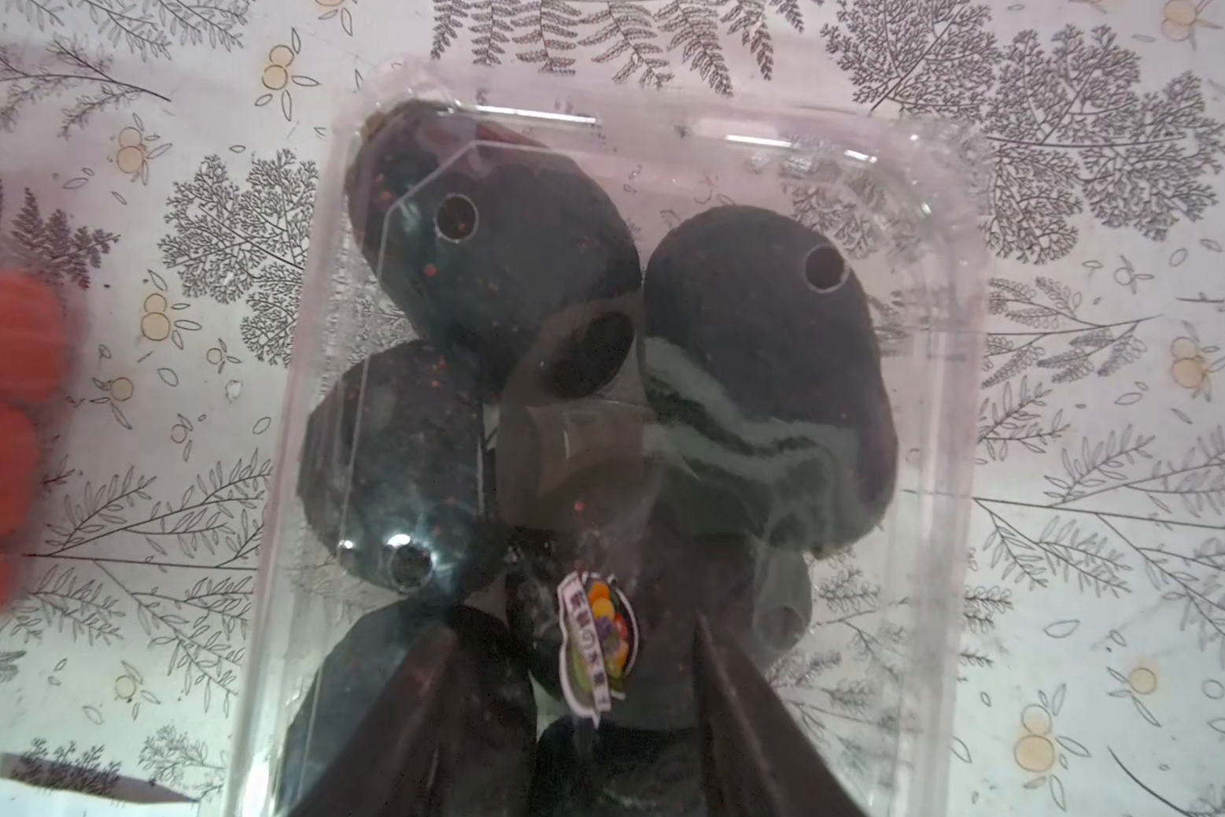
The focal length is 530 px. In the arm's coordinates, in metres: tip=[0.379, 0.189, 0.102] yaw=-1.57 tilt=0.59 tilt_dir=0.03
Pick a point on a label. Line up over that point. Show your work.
Label: at (596, 652)
Going straight down, the gripper lands at: (573, 652)
Gap right in the picture ≈ 0.005 m
Gap up in the picture ≈ 0.000 m
Picture right, in the arm's axes = (cos(yaw), sin(yaw)) = (cos(-1.57), sin(-1.57)) = (0.001, -1.000)
Picture up, in the arm's axes = (-sin(yaw), cos(yaw)) = (1.000, 0.001)
Move = gap right * picture right + gap up * picture up = 0.005 * (0.001, -1.000) + 0.000 * (1.000, 0.001) = (0.000, -0.005) m
Goal = tip + move = (0.379, 0.189) + (0.000, -0.005) = (0.379, 0.184) m
Distance to move = sqrt(0.000^2 + (-0.005)^2) = 0.005 m
Already lined up (within 0.02 m)? 0.005 < 0.02, so yes
